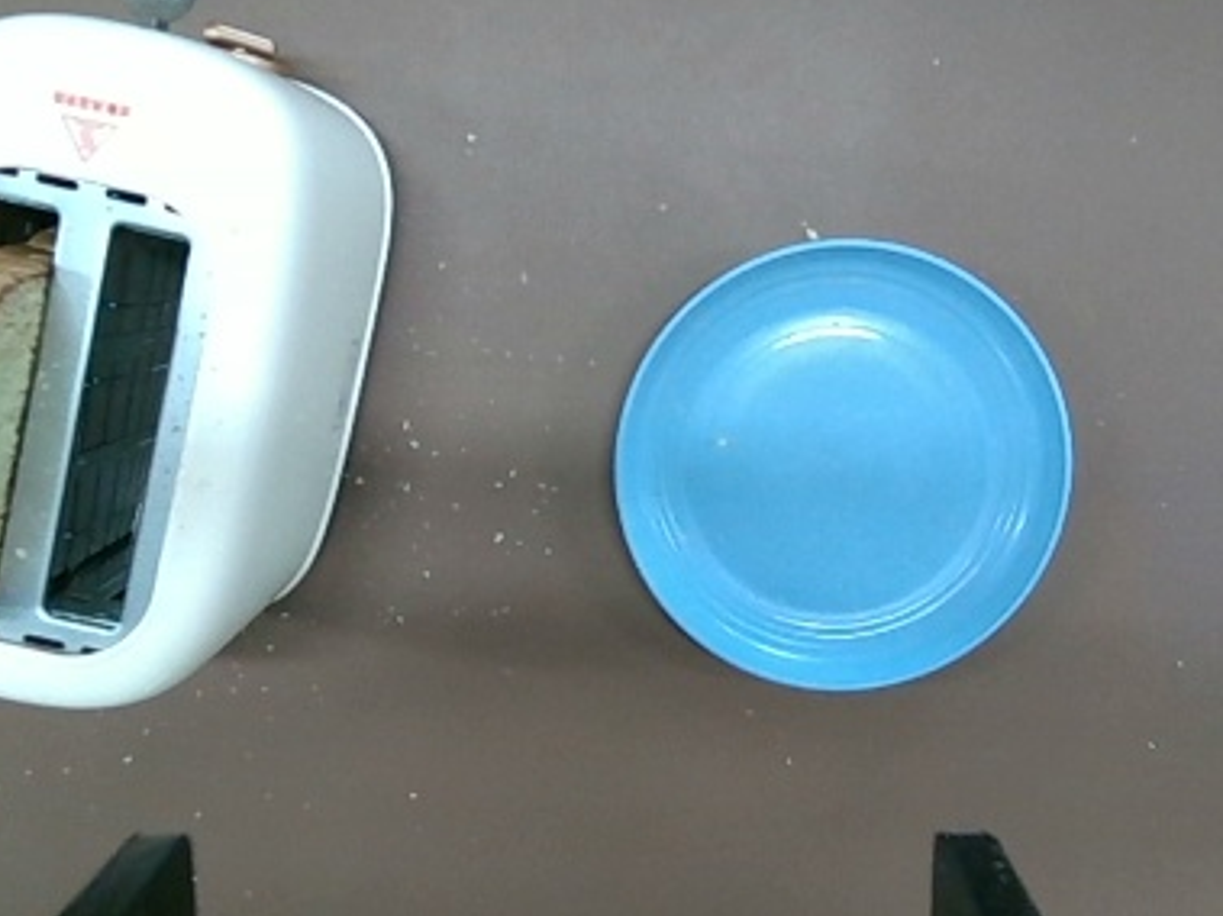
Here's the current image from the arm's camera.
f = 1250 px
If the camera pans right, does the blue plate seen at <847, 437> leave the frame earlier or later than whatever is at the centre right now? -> later
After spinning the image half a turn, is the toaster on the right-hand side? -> yes
